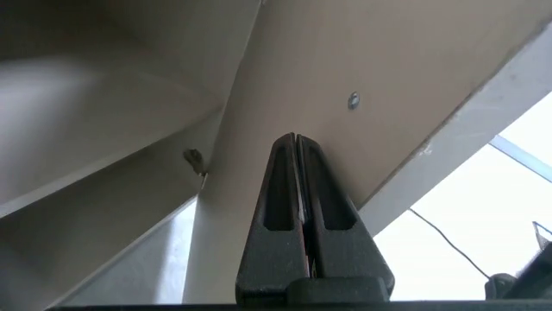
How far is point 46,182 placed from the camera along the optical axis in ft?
0.937

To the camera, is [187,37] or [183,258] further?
[183,258]

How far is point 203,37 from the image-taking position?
461mm

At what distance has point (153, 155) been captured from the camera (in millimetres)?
685

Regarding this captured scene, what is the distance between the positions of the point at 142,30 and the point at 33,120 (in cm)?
27.5

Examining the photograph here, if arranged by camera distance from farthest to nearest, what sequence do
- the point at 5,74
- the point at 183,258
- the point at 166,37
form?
the point at 183,258
the point at 166,37
the point at 5,74

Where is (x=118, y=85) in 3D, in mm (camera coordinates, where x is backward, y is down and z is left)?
(-433, -116, 245)

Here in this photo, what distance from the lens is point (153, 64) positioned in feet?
1.661

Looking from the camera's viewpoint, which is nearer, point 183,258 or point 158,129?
point 158,129

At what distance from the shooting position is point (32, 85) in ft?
1.212

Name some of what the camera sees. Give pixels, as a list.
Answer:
- pale flat panel (388, 69)

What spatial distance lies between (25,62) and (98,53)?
4.08 inches

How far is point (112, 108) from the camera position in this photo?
0.393 m

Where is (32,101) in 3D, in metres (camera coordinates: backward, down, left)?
(-0.351, -0.074, 0.310)

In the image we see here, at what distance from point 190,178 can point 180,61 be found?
267mm

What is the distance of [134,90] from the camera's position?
0.439 metres

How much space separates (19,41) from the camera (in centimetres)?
42.1

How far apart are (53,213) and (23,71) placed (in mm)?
275
